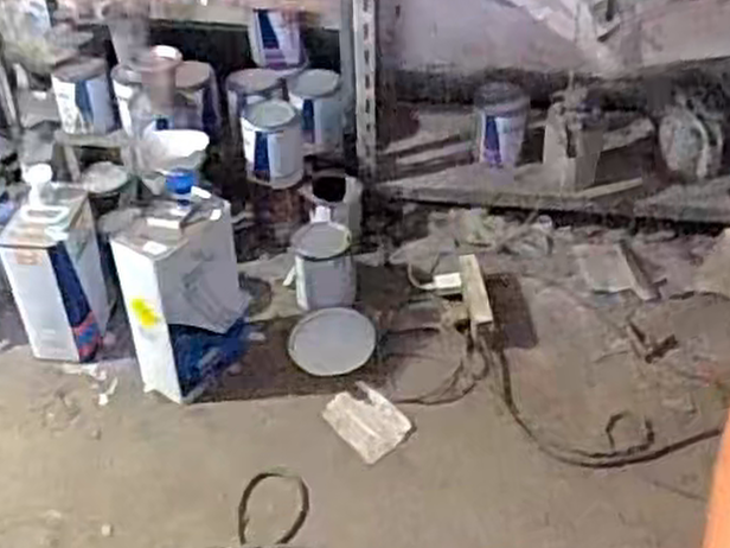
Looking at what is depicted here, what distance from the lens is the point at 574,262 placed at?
1.798m

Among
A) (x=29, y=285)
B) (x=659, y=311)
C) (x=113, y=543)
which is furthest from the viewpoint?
(x=659, y=311)

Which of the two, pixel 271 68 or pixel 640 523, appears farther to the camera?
pixel 271 68

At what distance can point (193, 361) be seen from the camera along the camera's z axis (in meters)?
1.508

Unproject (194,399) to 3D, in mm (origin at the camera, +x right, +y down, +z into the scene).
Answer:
(-273, 201, 1522)

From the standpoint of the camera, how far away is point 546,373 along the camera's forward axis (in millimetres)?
1615

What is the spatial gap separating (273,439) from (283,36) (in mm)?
791

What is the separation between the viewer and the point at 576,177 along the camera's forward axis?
1.823 meters

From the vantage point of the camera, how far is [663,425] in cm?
151.1

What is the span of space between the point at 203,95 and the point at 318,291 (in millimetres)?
480

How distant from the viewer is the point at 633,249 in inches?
71.32

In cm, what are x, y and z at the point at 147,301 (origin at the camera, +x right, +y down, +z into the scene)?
(-32.1, 4.1, 140.2)

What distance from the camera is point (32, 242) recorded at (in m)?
1.448

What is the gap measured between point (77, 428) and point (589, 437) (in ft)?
2.670

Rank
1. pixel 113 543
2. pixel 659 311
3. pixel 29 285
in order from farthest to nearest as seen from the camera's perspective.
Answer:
1. pixel 659 311
2. pixel 29 285
3. pixel 113 543

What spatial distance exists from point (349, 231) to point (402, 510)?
535 millimetres

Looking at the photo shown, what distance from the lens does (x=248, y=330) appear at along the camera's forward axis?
159.4cm

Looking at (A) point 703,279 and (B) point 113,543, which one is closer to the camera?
(B) point 113,543

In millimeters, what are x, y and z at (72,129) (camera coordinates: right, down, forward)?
(-570, -281, 1856)

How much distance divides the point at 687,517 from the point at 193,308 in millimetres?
796

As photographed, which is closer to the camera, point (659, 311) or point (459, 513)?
point (459, 513)

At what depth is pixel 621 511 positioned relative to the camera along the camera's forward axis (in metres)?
1.367

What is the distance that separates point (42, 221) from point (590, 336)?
95.0cm
